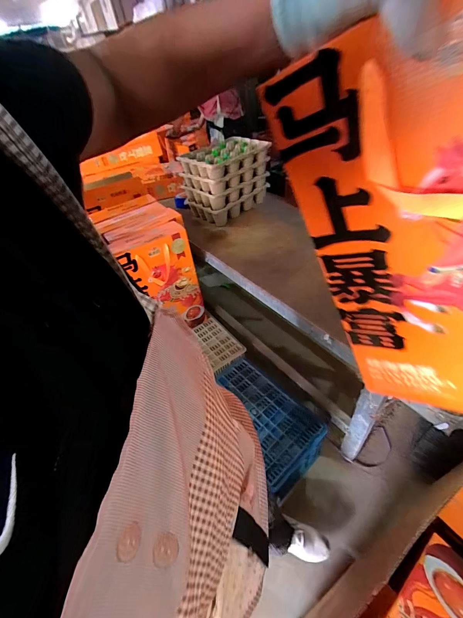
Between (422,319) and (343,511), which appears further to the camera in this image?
(343,511)

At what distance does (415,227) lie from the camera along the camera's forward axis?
28.2 cm

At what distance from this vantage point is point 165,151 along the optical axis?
95.06 inches

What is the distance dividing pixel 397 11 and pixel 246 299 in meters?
1.697

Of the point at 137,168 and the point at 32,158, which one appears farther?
the point at 137,168

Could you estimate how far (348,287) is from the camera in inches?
15.11

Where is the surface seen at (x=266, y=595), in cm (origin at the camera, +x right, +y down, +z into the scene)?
(11.5, 94.4, 91.9)

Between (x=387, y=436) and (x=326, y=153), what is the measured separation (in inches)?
53.24

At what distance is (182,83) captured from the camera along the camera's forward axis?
1.192 ft

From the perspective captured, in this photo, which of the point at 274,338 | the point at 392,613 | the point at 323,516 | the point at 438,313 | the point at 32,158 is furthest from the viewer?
the point at 274,338

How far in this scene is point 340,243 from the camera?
33.9 cm

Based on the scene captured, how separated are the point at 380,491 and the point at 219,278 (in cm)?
158.6

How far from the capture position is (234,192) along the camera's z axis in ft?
4.623

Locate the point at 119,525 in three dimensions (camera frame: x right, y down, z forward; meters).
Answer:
(-0.060, 0.116, 0.150)

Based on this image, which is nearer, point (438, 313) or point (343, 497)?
point (438, 313)

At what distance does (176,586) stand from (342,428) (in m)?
1.070

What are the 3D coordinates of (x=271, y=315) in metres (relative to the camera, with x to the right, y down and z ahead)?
(0.264, 0.042, 1.824)

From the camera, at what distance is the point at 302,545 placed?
92.4 cm

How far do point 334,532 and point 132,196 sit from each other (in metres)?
1.743

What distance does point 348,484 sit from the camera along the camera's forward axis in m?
1.151

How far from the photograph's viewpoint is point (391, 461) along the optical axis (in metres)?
1.172

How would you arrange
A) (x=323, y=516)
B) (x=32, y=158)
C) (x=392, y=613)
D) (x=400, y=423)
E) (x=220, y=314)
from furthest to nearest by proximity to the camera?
1. (x=220, y=314)
2. (x=400, y=423)
3. (x=323, y=516)
4. (x=392, y=613)
5. (x=32, y=158)

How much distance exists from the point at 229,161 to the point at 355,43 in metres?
1.208
